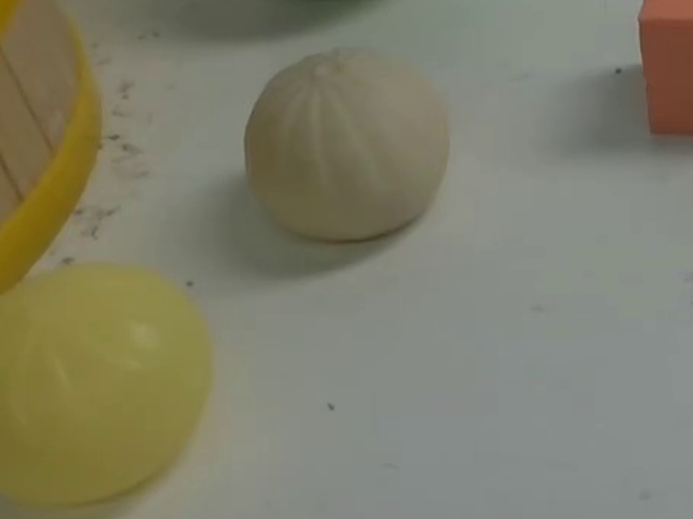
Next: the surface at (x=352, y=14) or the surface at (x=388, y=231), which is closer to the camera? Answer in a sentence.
Checking the surface at (x=352, y=14) against the surface at (x=388, y=231), the one with less depth is the surface at (x=388, y=231).
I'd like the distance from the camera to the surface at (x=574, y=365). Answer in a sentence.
Seen from the camera, the surface at (x=574, y=365) lies at a depth of 30cm.
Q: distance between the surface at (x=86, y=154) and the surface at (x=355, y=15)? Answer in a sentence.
A straight line from the surface at (x=86, y=154) to the surface at (x=355, y=15) would be 9cm long.
